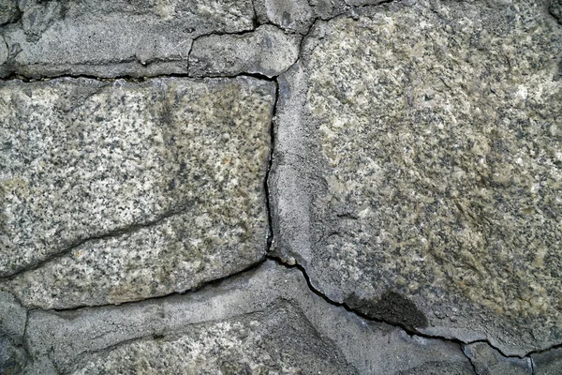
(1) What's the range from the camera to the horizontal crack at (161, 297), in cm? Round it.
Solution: ~90 centimetres
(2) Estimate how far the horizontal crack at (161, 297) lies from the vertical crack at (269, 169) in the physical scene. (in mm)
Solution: ~163 millimetres
